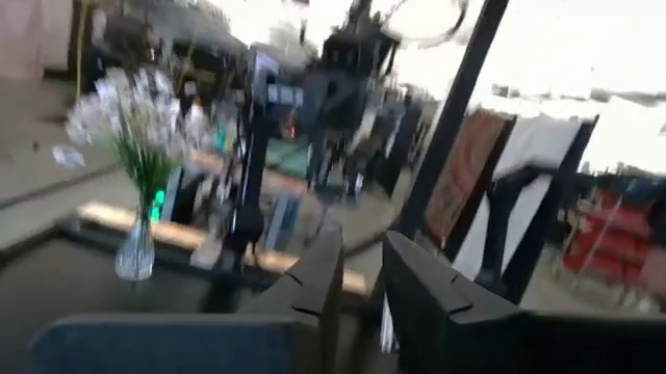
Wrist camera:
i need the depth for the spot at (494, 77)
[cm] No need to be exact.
About 361 centimetres from the camera.
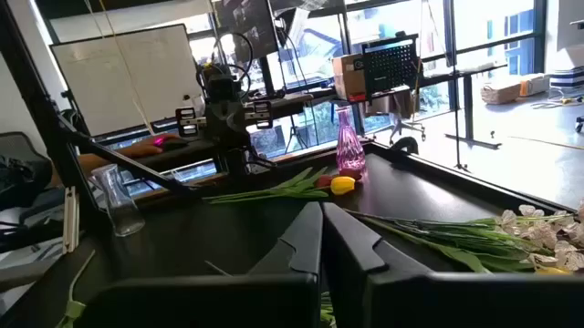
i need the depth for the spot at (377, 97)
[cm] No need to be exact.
About 243 centimetres from the camera.
